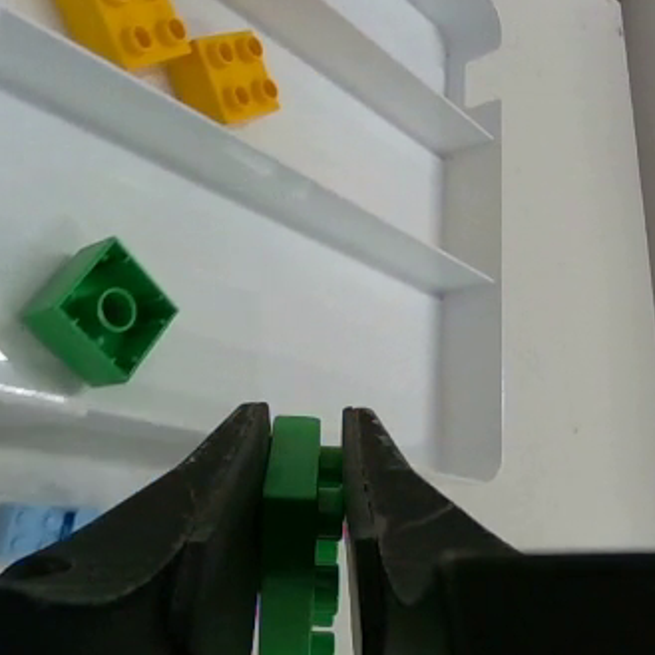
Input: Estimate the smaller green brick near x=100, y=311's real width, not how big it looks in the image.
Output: Maybe 0.036 m.
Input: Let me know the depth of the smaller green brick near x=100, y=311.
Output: Somewhere near 0.225 m.
